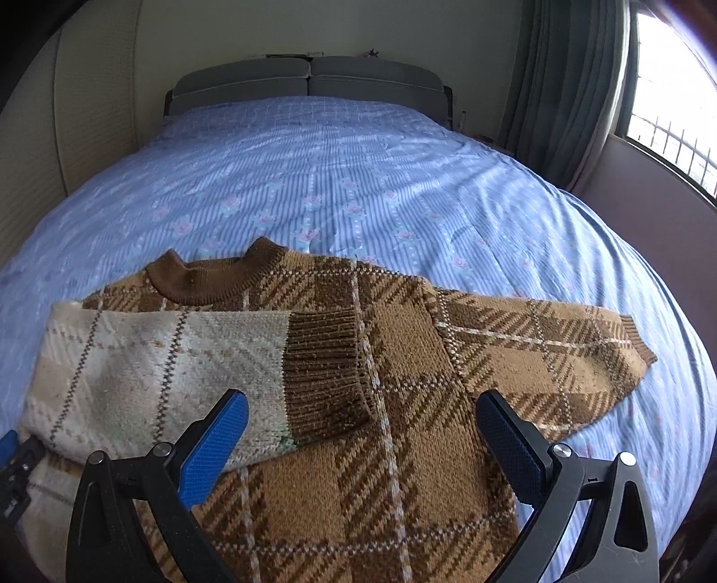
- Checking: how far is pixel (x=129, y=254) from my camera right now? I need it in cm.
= 22.8
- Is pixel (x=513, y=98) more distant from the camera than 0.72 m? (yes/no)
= Yes
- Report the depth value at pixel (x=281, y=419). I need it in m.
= 0.137
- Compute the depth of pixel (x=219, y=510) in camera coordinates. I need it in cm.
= 10.8
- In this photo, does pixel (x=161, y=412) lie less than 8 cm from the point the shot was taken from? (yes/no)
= No
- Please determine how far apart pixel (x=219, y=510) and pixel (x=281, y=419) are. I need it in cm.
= 7.0
